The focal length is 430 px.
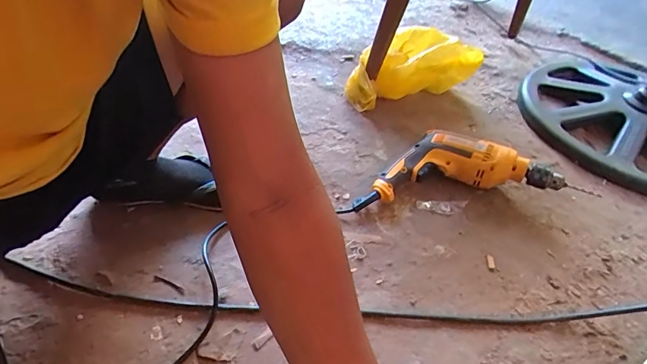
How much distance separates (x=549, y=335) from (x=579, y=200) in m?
0.27

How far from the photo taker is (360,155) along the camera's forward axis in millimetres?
783

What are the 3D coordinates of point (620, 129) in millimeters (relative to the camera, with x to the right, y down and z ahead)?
(568, -101, 825)

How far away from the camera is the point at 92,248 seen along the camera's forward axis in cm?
59.9

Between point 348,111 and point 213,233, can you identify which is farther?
point 348,111

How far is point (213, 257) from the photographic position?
606 mm

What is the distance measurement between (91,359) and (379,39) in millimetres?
712

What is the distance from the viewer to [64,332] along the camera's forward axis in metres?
0.51

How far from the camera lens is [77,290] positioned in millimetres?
549

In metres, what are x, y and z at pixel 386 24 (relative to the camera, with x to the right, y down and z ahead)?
(0.123, -0.305, 0.833)

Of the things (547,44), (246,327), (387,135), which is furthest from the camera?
(547,44)

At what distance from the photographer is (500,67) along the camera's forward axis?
1.05 m

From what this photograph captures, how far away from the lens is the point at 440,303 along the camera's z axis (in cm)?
59.5

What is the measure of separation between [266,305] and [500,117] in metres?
0.74

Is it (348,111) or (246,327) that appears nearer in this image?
(246,327)

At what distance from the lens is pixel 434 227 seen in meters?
0.69

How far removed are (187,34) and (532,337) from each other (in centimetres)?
55.5

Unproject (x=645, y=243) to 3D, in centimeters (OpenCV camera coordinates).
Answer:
(53.1, 10.2, 70.9)

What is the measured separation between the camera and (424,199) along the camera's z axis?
73.7 centimetres

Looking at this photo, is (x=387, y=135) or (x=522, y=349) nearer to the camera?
(x=522, y=349)

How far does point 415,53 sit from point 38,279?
781mm

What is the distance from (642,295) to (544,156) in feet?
0.98

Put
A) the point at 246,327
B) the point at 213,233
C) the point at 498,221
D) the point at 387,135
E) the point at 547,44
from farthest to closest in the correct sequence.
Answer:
the point at 547,44 > the point at 387,135 > the point at 498,221 > the point at 213,233 > the point at 246,327
